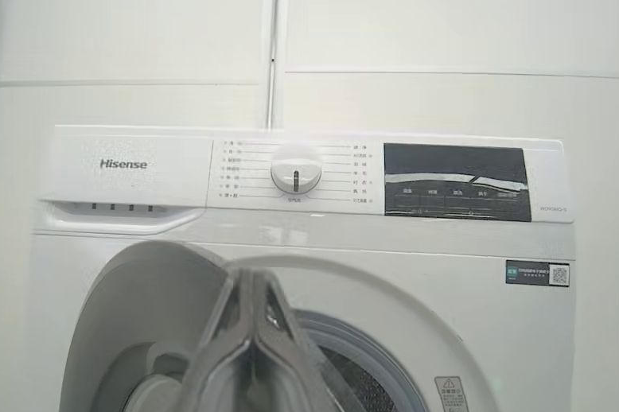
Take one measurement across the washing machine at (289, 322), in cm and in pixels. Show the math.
Real span ≈ 50.9 cm
Opposite edges: (28, 316), (573, 330)
Span in the image = sqrt((573 - 28)^2 + (330 - 316)^2) = 545 px
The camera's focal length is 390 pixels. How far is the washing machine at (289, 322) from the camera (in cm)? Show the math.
Depth = focal length * real span / span in the image = 390 * 50.9 / 545 = 36.4 cm
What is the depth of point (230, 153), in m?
0.35
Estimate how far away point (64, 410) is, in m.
0.35
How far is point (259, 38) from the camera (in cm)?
84.2
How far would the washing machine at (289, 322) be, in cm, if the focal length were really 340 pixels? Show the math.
Depth = focal length * real span / span in the image = 340 * 50.9 / 545 = 31.8 cm
